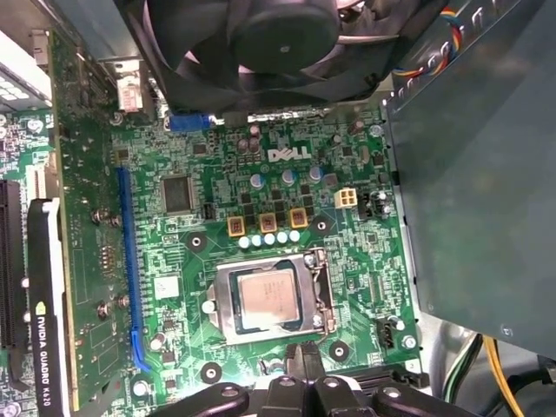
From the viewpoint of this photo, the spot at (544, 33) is 11.4 centimetres away.
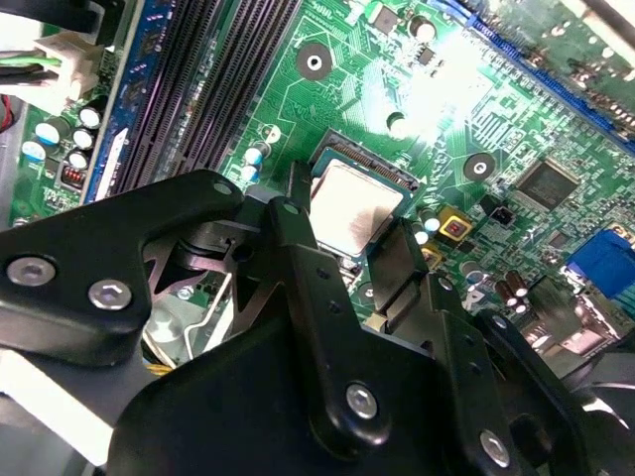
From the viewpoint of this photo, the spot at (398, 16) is 12.4 centimetres away.
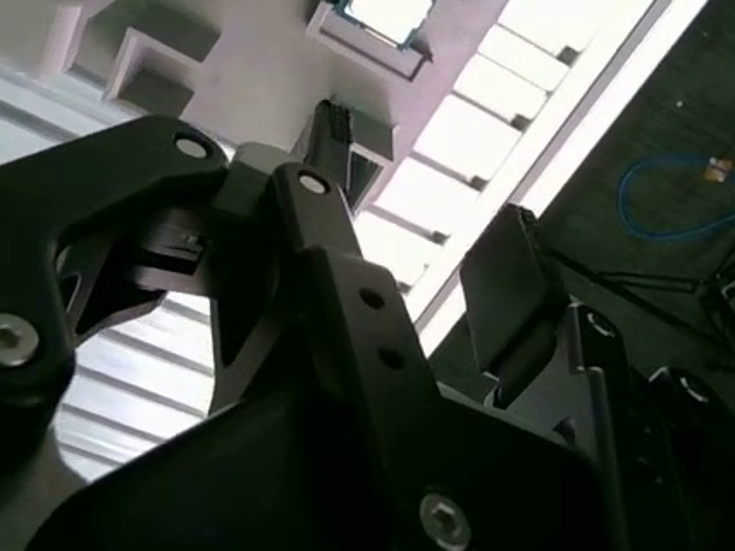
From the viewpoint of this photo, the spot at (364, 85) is 32.6 centimetres away.
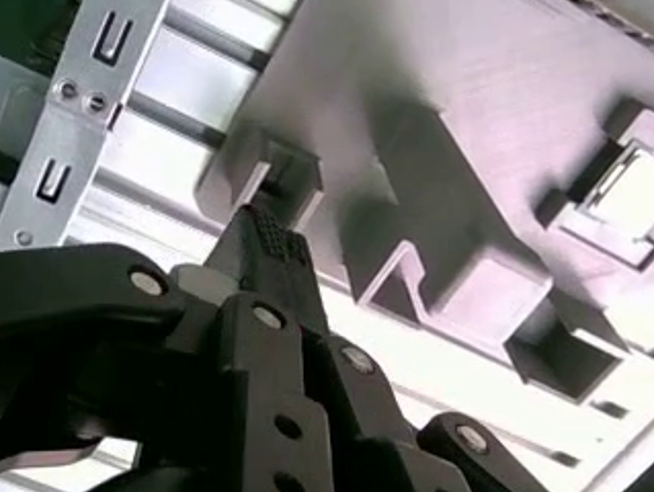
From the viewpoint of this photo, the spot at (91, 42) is 17.5 centimetres away.
